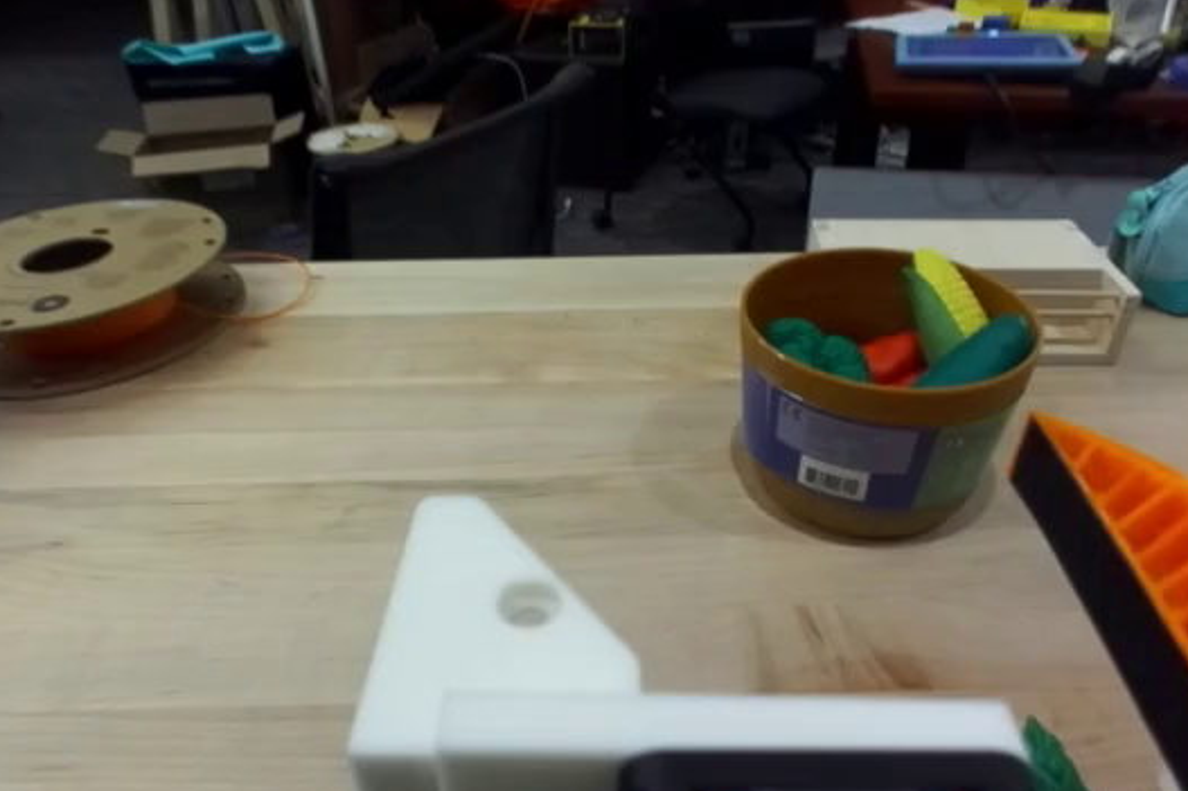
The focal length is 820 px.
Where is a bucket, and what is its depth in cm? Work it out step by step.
Location: (869, 454)
Endpoints: (742, 394), (1020, 394)
Apparent span = 1020 − 742 = 278 px
Actual span ≈ 12.1 cm
Distance from the camera = focal length × actual span ÷ apparent span = 820 × 12.1 ÷ 278 = 35.7 cm
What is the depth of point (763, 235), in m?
2.657
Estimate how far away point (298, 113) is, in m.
3.027
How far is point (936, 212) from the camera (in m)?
1.489
